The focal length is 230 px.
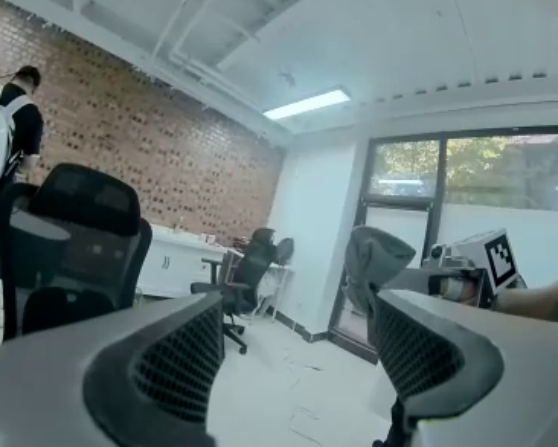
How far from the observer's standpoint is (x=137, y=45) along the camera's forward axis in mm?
1938

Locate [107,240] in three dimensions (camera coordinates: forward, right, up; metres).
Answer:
(0.692, -0.569, -0.072)

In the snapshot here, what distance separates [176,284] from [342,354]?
1915 millimetres

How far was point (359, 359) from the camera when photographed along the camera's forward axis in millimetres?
2297

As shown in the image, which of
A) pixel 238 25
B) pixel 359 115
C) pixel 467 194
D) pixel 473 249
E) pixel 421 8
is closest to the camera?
pixel 473 249

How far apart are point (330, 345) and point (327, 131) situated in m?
2.773

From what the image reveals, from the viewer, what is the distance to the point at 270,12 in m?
1.457

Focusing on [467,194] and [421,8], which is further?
[467,194]

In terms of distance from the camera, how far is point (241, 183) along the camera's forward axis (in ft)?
10.403

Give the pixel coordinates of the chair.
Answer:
(75, 241)

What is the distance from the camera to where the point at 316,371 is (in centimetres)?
198.3

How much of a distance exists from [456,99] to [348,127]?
54.88 inches

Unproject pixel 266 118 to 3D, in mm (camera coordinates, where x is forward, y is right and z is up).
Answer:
(3124, -210, 1520)

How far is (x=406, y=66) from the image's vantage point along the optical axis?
62.77 inches

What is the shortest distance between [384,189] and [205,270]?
2291 mm

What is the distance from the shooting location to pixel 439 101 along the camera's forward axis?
1804mm

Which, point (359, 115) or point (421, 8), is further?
point (359, 115)

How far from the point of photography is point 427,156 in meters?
2.242
